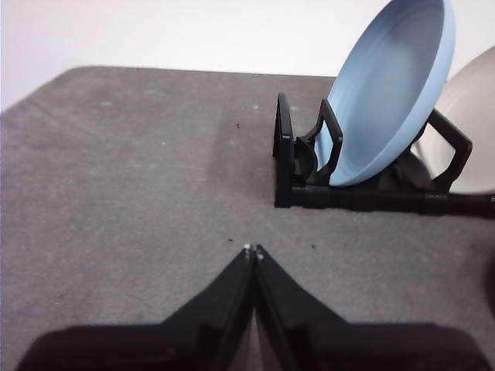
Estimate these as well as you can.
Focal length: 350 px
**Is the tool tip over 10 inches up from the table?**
no

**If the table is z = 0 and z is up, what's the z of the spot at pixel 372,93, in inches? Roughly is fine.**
roughly 4 inches

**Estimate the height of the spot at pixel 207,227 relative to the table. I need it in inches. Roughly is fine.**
roughly 0 inches

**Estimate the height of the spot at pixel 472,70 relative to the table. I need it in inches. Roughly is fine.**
roughly 4 inches

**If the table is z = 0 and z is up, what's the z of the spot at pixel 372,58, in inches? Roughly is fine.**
roughly 5 inches

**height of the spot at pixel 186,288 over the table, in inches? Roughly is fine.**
roughly 0 inches

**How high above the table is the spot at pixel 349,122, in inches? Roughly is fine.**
roughly 2 inches

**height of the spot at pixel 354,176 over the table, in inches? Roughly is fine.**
roughly 2 inches

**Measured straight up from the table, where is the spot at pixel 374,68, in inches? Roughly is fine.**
roughly 4 inches

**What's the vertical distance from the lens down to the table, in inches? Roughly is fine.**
roughly 8 inches

